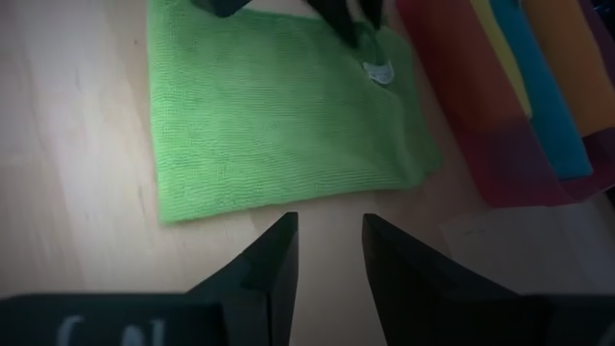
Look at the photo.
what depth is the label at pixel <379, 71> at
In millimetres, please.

about 272 millimetres

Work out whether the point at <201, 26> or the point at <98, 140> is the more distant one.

the point at <201, 26>

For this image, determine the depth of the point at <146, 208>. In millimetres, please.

about 182 millimetres

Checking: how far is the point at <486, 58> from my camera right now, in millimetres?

about 256 millimetres

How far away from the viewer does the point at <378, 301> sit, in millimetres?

about 90 millimetres

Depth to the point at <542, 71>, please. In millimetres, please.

about 275 millimetres

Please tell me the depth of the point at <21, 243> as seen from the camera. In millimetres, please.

about 157 millimetres

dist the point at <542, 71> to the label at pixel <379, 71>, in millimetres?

about 147 millimetres

